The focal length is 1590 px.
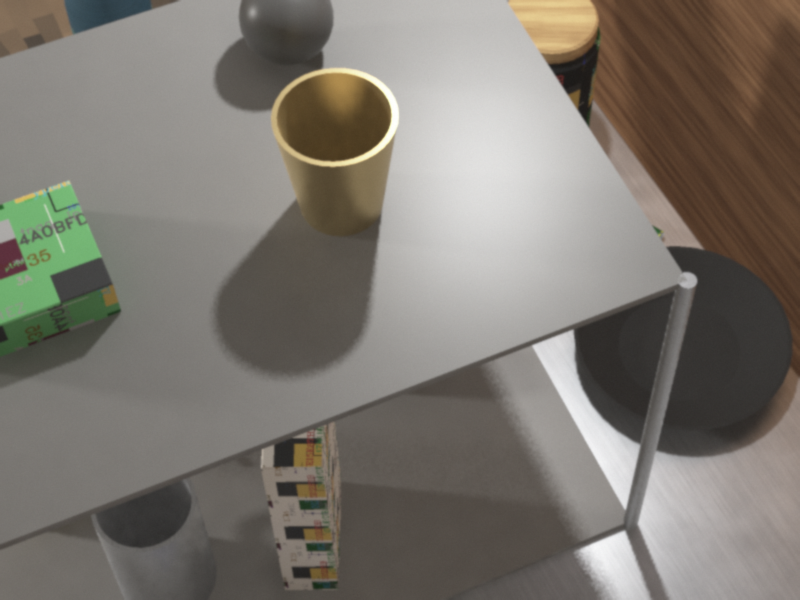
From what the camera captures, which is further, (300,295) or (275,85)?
(275,85)

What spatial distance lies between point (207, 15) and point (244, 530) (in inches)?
14.51

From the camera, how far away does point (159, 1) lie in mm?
2629

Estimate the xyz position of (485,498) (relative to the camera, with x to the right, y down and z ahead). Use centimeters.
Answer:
(6.1, 14.2, 114.2)

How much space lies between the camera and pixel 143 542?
1.124 metres

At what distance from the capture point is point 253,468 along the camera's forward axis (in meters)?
1.159

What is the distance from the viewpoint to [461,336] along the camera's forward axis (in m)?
0.859

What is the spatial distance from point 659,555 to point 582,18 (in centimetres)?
40.2

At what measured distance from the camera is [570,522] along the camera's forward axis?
1.130m

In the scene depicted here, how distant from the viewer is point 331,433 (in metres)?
1.041

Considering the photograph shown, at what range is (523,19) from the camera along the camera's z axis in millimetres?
1199

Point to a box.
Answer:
(305,507)

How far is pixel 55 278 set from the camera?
0.851m

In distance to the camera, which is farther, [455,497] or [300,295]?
[455,497]

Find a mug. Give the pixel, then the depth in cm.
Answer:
(167, 561), 102.0 cm

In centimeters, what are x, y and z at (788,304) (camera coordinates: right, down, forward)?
(35.7, 0.4, 146.3)

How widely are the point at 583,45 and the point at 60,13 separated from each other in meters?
1.616

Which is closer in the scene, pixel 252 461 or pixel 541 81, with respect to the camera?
pixel 541 81

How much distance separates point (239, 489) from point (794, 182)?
0.555m
